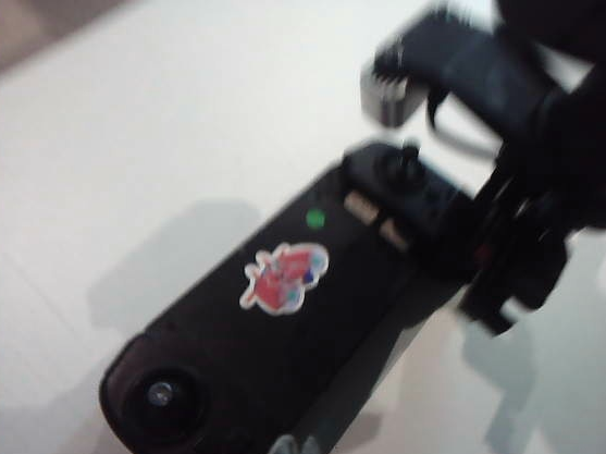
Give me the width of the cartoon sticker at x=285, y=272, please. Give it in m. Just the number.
0.036
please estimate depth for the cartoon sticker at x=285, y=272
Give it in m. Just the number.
0.247
